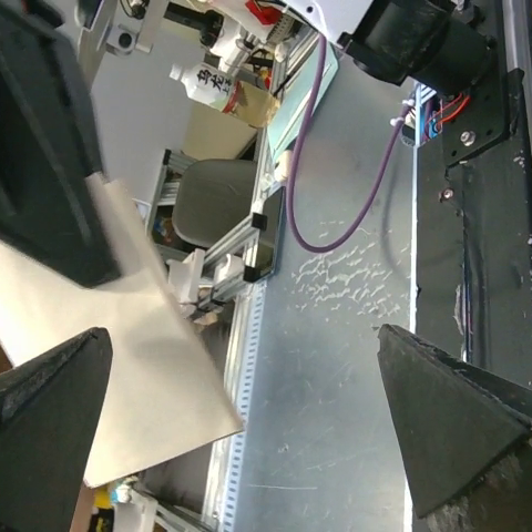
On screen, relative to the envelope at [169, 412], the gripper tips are higher.
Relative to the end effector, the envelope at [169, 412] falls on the left.
